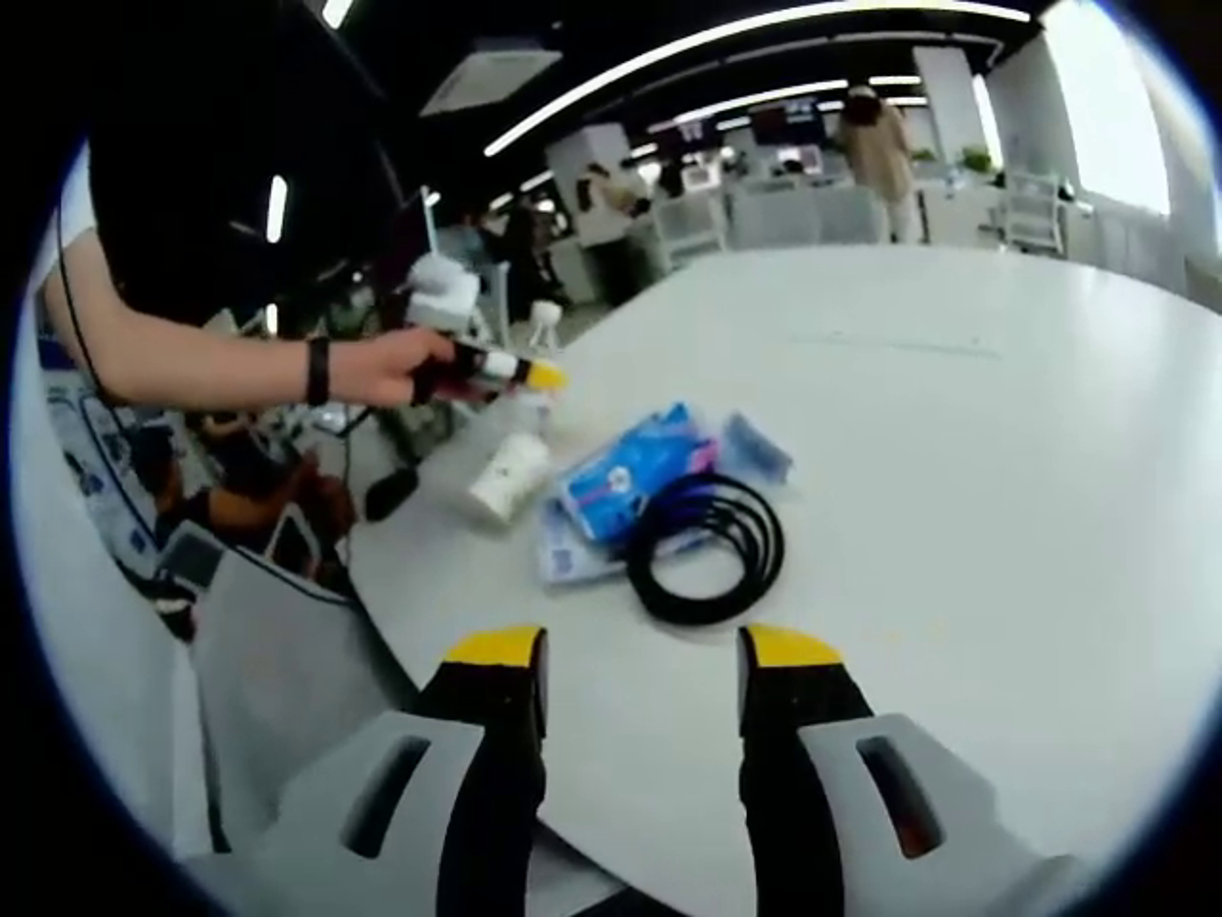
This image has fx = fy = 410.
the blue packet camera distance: 34.2 cm
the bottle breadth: 5.3 cm
